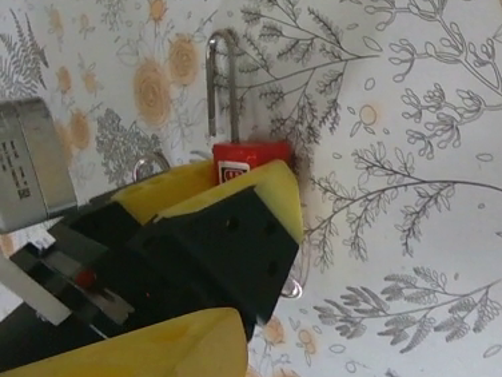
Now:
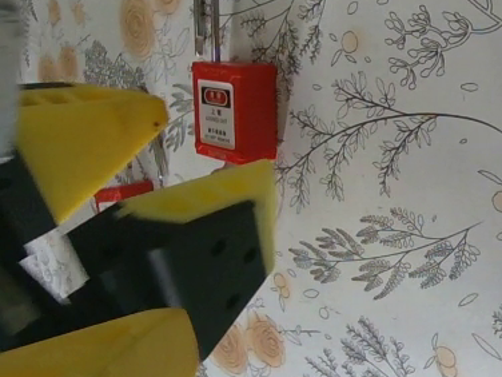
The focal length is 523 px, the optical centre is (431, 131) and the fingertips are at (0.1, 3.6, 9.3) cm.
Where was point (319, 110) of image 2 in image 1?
[340, 177]
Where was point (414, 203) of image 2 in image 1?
[436, 263]
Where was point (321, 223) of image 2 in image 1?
[345, 282]
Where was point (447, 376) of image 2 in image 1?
out of view
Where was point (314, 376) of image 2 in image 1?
out of view
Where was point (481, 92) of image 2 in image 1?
[496, 162]
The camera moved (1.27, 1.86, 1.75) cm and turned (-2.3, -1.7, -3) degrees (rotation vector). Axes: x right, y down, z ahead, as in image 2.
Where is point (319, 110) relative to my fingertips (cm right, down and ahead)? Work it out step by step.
Same point in image 1: (340, 177)
Lens distortion: small
Without the rotation = (340, 177) rotated by (2.3, 1.7, 3) degrees = (354, 151)
Parallax in y = 151 - 110 = 41 px
Pixels from centre = 151 - 131 = 20 px
Depth = (focal length × move down - pixels from centre × move ahead) / parallax = (523 × 1.86 - 20 × 1.75) / 41 = (972.78 - 35) / 41 = 937.78 / 41 = 22.9 cm
Right of the camera = (x - centre x) × depth / focal length = (319 - 431) × 22.9 / 523 = -4.9 cm
Down from the camera = (y - centre y) × depth / focal length = (110 - 131) × 22.9 / 523 = -0.9 cm
Offset = (right, down, depth) - fingertips = (-4.9, -0.9, 22.9) - (0.1, 3.6, 9.3) = (-5.0, -4.5, 13.6) cm
Between the fingers? no
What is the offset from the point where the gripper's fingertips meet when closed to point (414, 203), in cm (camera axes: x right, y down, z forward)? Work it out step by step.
Same point in image 1: (436, 263)
Lens distortion: small
Without the rotation = (436, 263) rotated by (2.3, 1.7, 3) degrees = (445, 241)
Parallax in y = 241 - 203 = 38 px
Pixels from centre = 241 - 131 = 110 px
Depth = (focal length × move down - pixels from centre × move ahead) / parallax = (523 × 1.86 - 110 × 1.75) / 38 = (972.78 - 192.5) / 38 = 780.28 / 38 = 20.5 cm
Right of the camera = (x - centre x) × depth / focal length = (414 - 431) × 20.5 / 523 = -0.7 cm
Down from the camera = (y - centre y) × depth / focal length = (203 - 131) × 20.5 / 523 = 2.8 cm
Offset = (right, down, depth) - fingertips = (-0.7, 2.8, 20.5) - (0.1, 3.6, 9.3) = (-0.8, -0.8, 11.2) cm
Between the fingers? no
